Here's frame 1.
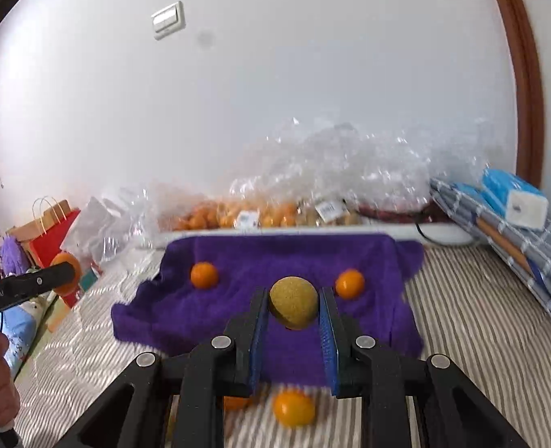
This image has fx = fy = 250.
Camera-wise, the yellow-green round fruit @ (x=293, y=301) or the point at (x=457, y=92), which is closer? The yellow-green round fruit @ (x=293, y=301)
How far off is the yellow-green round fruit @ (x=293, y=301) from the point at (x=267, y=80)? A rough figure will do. 19 inches
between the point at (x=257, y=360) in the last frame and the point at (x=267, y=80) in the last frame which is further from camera The point at (x=267, y=80) in the last frame
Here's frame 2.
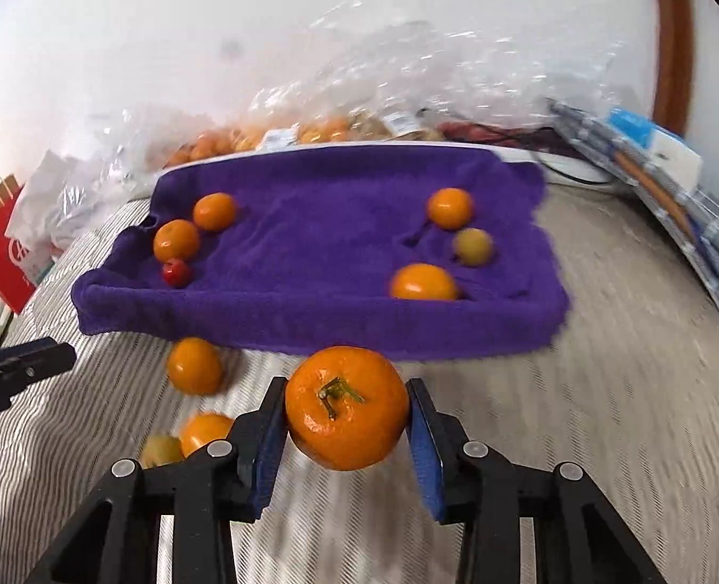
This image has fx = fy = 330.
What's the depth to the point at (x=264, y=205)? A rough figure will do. 12 inches
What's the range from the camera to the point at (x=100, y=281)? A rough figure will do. 8 inches
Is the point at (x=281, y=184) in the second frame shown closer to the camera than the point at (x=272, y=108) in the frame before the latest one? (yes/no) Yes
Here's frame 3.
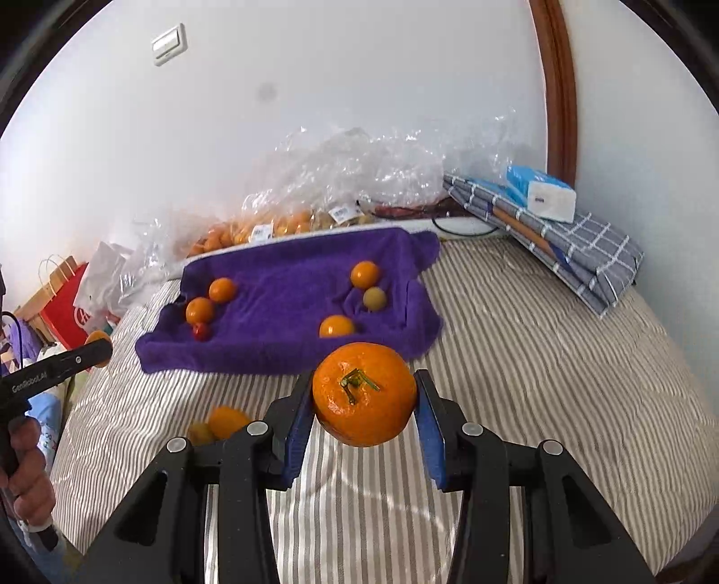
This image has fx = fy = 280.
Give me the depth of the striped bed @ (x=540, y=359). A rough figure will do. 9 inches
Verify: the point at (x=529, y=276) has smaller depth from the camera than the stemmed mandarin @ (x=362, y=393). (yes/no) No
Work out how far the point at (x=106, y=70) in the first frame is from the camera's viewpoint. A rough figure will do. 19 inches
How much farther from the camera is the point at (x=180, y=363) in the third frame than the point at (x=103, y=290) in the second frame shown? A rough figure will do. 3 inches
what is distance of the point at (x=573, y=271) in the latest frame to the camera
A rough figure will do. 10 inches
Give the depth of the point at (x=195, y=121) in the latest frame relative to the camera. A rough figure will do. 16 inches
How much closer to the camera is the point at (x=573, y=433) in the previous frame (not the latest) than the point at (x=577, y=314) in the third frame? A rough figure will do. 5 inches
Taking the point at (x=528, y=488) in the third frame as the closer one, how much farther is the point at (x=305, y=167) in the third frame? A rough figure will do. 17 inches
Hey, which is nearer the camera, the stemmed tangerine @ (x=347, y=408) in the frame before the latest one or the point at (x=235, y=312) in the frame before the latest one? The stemmed tangerine @ (x=347, y=408) in the frame before the latest one
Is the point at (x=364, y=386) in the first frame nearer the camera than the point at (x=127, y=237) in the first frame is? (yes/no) Yes
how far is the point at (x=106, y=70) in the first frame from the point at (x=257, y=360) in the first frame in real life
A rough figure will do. 32 inches
